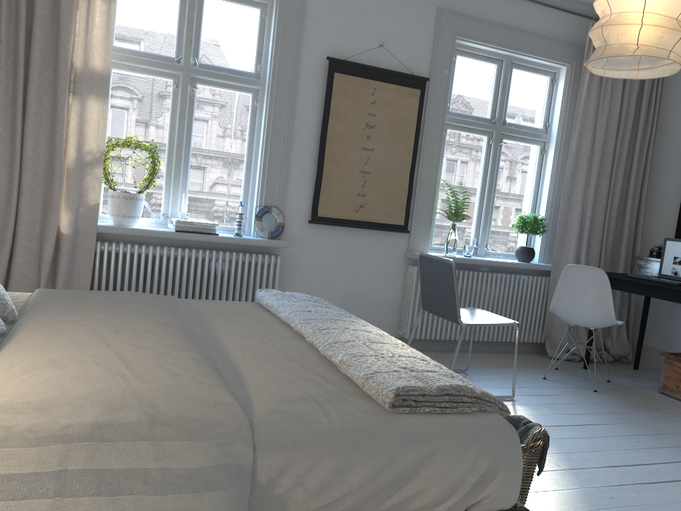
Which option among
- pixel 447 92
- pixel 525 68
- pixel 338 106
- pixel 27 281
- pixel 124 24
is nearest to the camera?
pixel 27 281

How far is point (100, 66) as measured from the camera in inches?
132

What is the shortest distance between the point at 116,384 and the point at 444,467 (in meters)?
0.76

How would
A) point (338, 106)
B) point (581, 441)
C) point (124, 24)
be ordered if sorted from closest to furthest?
1. point (581, 441)
2. point (124, 24)
3. point (338, 106)

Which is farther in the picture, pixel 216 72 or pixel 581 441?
pixel 216 72

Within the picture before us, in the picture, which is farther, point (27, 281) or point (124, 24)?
point (124, 24)

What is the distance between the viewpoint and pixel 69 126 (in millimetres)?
3364

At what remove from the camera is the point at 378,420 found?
1382mm

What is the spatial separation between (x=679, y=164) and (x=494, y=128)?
60.3 inches

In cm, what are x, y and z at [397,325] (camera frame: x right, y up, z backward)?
(43, -45, -451)

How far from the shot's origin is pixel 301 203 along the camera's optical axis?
411 centimetres

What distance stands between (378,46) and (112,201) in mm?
2095

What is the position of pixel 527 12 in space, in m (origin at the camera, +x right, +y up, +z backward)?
(1.44, 1.96, -4.55)

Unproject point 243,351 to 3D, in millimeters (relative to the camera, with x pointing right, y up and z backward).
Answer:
(-293, -256, -1771)

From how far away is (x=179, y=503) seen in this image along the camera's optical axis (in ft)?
3.63

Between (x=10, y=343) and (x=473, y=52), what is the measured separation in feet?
13.1

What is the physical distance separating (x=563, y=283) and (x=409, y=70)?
6.09ft

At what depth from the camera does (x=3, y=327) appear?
1.70 metres

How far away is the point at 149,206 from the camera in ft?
12.7

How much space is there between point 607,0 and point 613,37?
5.1 inches

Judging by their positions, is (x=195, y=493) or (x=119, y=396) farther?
(x=119, y=396)

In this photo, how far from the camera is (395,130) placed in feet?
13.9

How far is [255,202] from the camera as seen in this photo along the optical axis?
401cm
